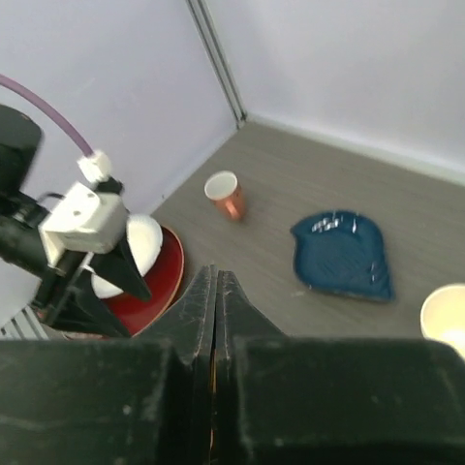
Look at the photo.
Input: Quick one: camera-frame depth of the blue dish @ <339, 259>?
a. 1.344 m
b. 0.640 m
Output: b. 0.640 m
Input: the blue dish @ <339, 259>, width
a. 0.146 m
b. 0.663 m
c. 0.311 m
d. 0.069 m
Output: a. 0.146 m
